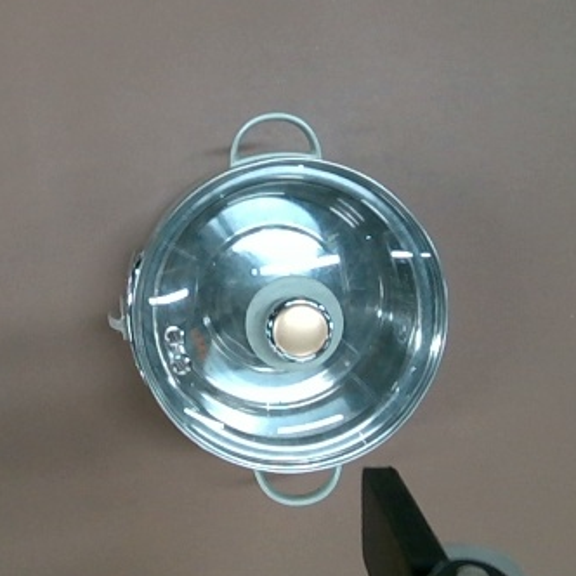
true width of the pot located at <283, 316>: 24.2 centimeters.
